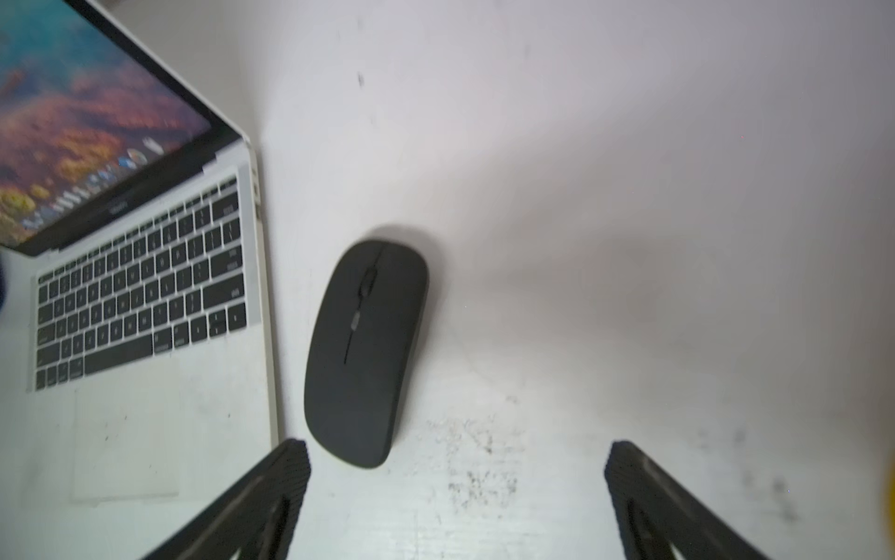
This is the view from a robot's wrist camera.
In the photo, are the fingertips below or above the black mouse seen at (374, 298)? below
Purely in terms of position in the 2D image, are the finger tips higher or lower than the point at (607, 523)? higher
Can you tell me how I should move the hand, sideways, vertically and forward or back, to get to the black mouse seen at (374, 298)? left: 4.0 centimetres / up: 0.7 centimetres / forward: 7.8 centimetres
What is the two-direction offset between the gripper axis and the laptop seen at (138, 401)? left: 24.3 centimetres / down: 9.9 centimetres
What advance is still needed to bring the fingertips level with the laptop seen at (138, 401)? roughly 11.2 centimetres
